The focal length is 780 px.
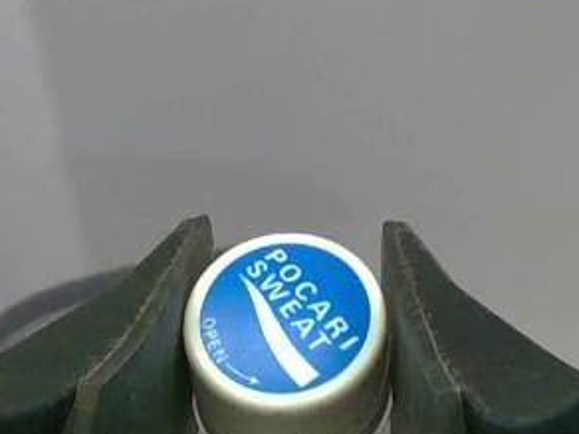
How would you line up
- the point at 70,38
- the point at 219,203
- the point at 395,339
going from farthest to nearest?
the point at 219,203 > the point at 70,38 > the point at 395,339

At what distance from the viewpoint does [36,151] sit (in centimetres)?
66.7

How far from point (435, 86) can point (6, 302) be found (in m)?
0.397

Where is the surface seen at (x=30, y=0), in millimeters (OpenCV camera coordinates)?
(-205, -172, 613)

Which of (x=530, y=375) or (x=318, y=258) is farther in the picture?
(x=318, y=258)

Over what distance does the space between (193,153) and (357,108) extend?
0.157 meters

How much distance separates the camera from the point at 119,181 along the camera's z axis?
2.315 feet

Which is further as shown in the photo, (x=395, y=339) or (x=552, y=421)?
(x=395, y=339)

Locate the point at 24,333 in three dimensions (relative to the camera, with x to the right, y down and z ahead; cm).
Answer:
(-16.2, 7.1, 49.5)

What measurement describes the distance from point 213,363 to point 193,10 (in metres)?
0.502

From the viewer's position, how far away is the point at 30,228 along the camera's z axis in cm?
68.0

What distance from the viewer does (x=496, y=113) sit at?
0.542 m

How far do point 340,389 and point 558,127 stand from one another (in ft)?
1.546

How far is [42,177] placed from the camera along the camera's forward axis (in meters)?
0.680

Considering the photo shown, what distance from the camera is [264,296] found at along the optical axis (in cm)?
11.3

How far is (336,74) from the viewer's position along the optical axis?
56.8cm

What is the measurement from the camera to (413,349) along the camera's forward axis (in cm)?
9.0

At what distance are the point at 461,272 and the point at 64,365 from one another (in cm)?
57.9

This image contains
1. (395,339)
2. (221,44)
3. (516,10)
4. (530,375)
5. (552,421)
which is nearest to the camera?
(552,421)

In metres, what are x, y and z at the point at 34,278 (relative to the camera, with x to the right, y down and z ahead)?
(-0.223, 0.053, 0.703)

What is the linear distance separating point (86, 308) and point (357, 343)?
0.036 m

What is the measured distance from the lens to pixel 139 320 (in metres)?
0.098

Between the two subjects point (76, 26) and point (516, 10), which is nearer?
point (516, 10)
